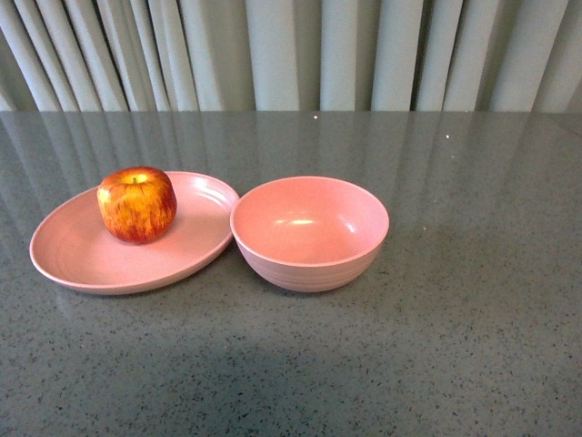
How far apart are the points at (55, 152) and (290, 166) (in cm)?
38.4
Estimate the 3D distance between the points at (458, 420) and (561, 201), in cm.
34.4
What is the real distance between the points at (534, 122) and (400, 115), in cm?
24.5
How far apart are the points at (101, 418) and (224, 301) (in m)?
0.11
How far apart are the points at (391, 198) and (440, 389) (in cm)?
23.9
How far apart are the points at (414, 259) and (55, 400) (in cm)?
30.4
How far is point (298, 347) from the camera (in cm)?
26.0
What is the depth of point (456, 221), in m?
0.39
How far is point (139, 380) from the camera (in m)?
0.24
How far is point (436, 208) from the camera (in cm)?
41.6
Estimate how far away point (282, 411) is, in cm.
22.3
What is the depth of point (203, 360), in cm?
25.1
